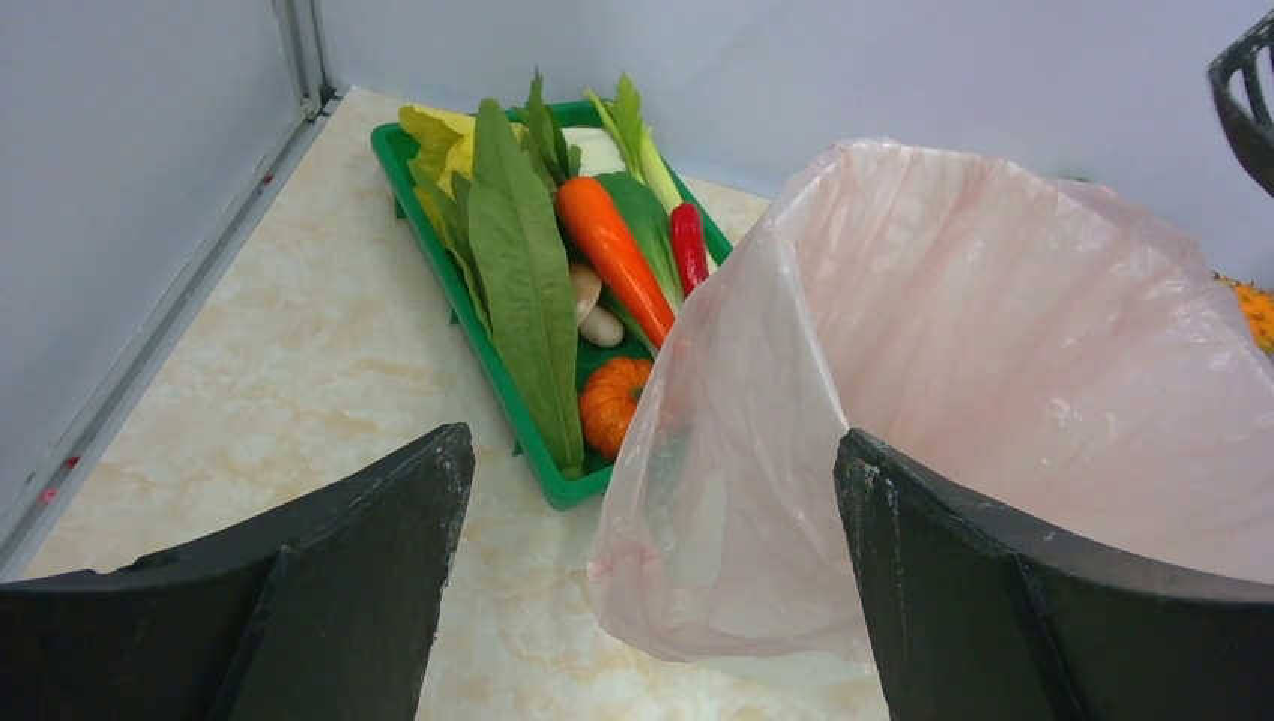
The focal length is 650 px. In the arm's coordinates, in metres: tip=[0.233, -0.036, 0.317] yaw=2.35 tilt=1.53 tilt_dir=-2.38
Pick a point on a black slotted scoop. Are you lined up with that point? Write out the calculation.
Black slotted scoop: pixel (1244, 119)
Spot straight below the gripper: (518, 697)
Gap right in the image ≈ 0.215 m
Gap up in the image ≈ 0.139 m
Image right, in the arm's axes = (cos(yaw), sin(yaw)) = (cos(2.35), sin(2.35)) = (-0.703, 0.711)
Image up, in the arm's axes = (-sin(yaw), cos(yaw)) = (-0.711, -0.703)
Move = gap right * image right + gap up * image up = 0.215 * (-0.703, 0.711) + 0.139 * (-0.711, -0.703) = (-0.250, 0.055) m
Goal = tip + move = (0.233, -0.036) + (-0.250, 0.055) = (-0.017, 0.019) m
Distance to move = sqrt((-0.250)^2 + 0.055^2) = 0.256 m
Lined up (within 0.02 m)? 0.256 >= 0.02, so no
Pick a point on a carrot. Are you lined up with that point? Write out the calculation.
Carrot: pixel (591, 217)
Spot straight below the gripper: (518, 697)
Gap right in the image ≈ 0.008 m
Gap up in the image ≈ 0.311 m
Image right, in the arm's axes = (cos(yaw), sin(yaw)) = (cos(2.35), sin(2.35)) = (-0.703, 0.711)
Image up, in the arm's axes = (-sin(yaw), cos(yaw)) = (-0.711, -0.703)
Move = gap right * image right + gap up * image up = 0.008 * (-0.703, 0.711) + 0.311 * (-0.711, -0.703) = (-0.227, -0.213) m
Goal = tip + move = (0.233, -0.036) + (-0.227, -0.213) = (0.006, -0.249) m
Distance to move = sqrt((-0.227)^2 + (-0.213)^2) = 0.311 m
Lined up (within 0.02 m)? 0.311 >= 0.02, so no
